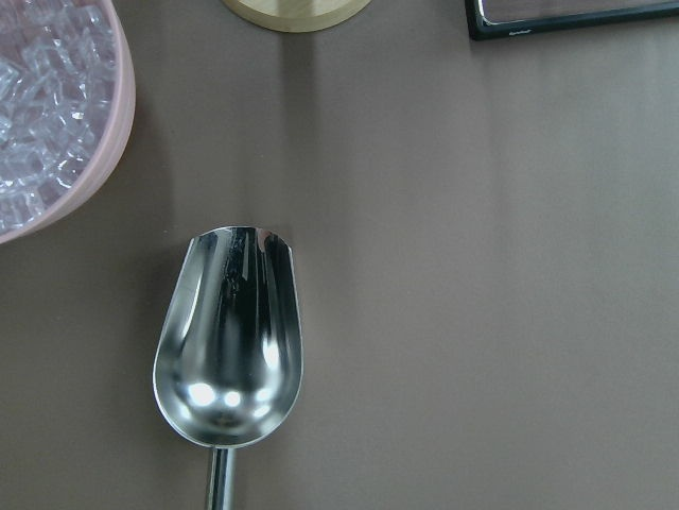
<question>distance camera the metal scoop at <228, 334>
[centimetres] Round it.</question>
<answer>34cm</answer>
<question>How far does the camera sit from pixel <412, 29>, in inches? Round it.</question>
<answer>15in</answer>
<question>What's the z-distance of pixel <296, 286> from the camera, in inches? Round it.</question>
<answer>15in</answer>
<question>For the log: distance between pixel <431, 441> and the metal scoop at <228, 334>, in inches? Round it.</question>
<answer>7in</answer>
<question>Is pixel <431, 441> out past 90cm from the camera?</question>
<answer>no</answer>
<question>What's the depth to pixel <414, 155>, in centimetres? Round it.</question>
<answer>37cm</answer>
